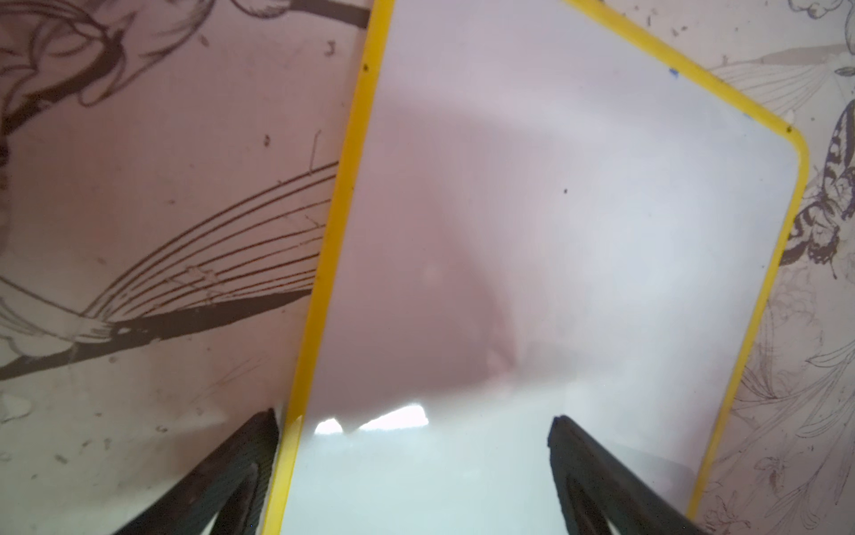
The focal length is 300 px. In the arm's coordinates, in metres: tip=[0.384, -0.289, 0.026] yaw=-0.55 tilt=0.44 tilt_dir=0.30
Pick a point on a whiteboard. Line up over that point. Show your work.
Whiteboard: pixel (574, 201)
Spot straight below the gripper: (402, 407)
Gap right in the picture ≈ 0.068 m
Gap up in the picture ≈ 0.069 m
Picture right, in the arm's axes = (cos(yaw), sin(yaw)) = (cos(-0.55), sin(-0.55)) = (0.853, -0.523)
Picture up, in the arm's axes = (-sin(yaw), cos(yaw)) = (0.523, 0.853)
Move = gap right × picture right + gap up × picture up = 0.068 × (0.853, -0.523) + 0.069 × (0.523, 0.853) = (0.094, 0.023) m
Target = tip + move = (0.384, -0.289) + (0.094, 0.023) = (0.478, -0.266) m
Length of the move = √(0.094² + 0.023²) = 0.097 m
Lined up before moving (within 0.02 m)? 0.097 ≥ 0.02, so no
